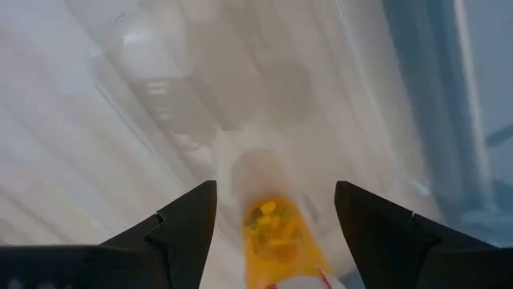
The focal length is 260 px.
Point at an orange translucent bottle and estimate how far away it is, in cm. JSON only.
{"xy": [276, 229], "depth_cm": 13.9}
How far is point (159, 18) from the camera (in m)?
0.118
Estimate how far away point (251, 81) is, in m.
0.135
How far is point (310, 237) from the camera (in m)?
0.134
